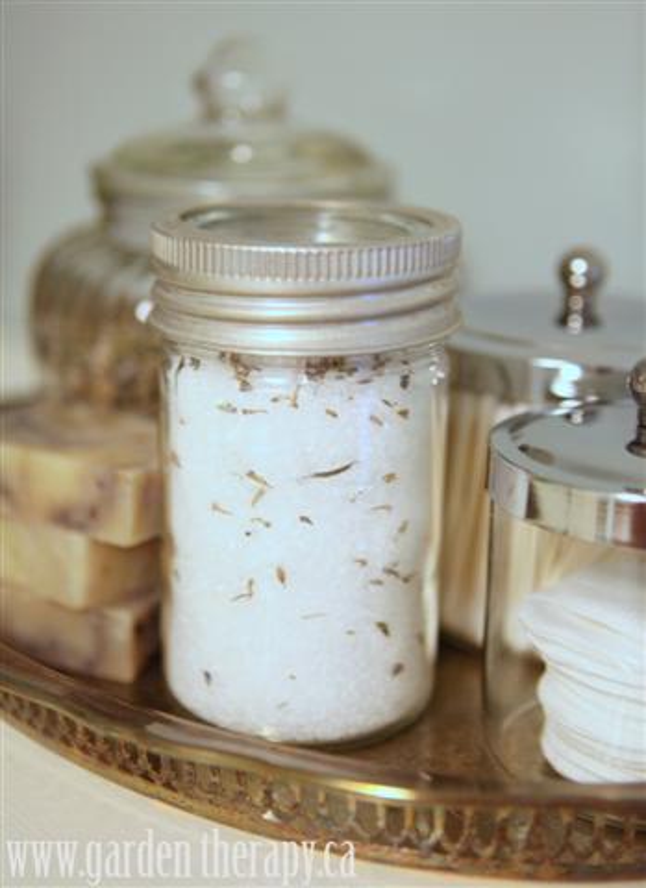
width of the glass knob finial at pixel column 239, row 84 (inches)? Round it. 1 inch, roughly.
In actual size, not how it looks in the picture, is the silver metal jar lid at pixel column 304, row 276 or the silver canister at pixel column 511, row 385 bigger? The bigger one is the silver canister.
